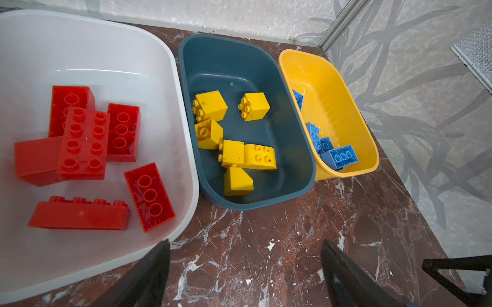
Let me know if the marble near (245, 258) or the yellow container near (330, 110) is nearer to the fingertips. -> The marble
How much do the fingers need to go left or right to get in line with the blue lego near (337, 158) (mm)? Roughly is fine. -> Right: 164 millimetres
Report the distance the blue lego near (337, 158) lies ahead of the fingertips along the gripper's heading. Answer in mm. Roughly is fine. -> 201 millimetres
